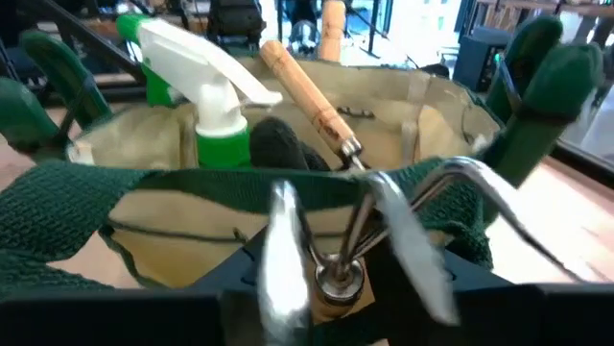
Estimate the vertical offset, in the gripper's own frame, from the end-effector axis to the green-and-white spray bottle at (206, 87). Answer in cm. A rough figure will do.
4 up
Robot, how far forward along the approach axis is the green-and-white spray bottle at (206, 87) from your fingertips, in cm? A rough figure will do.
6
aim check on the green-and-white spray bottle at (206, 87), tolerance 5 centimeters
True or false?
false
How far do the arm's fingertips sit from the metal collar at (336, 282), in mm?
25
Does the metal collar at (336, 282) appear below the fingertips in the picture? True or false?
true
